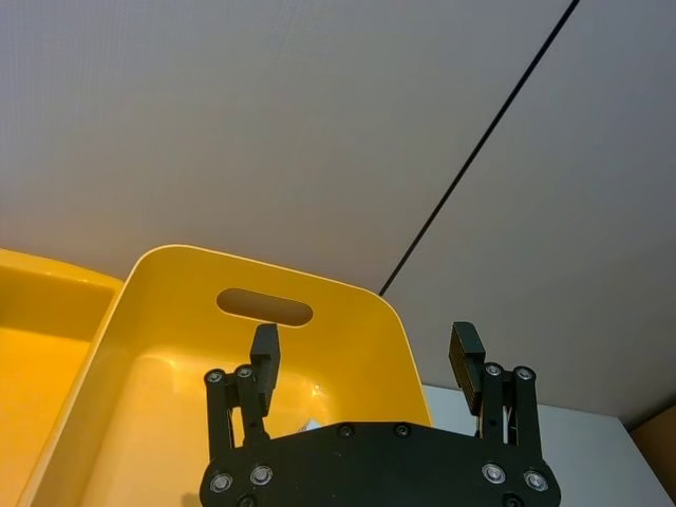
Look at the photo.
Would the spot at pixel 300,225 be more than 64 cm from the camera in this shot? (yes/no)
no
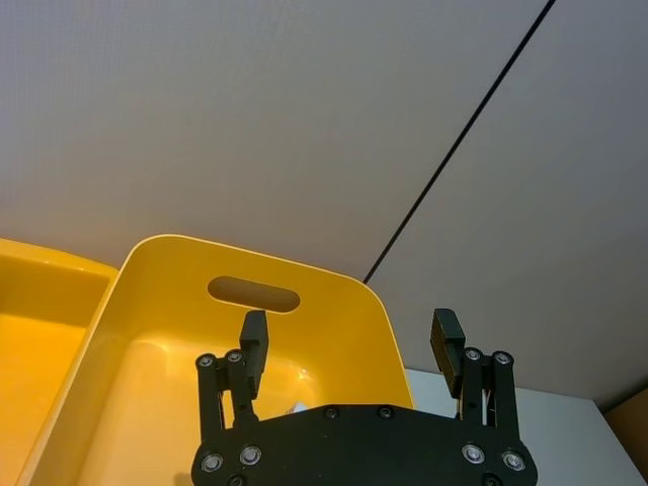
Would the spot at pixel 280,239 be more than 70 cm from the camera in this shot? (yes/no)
no
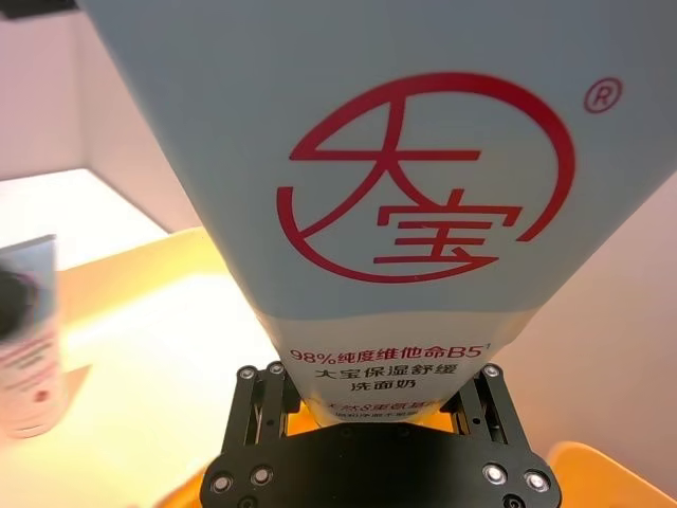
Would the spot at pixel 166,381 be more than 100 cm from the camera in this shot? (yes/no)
no
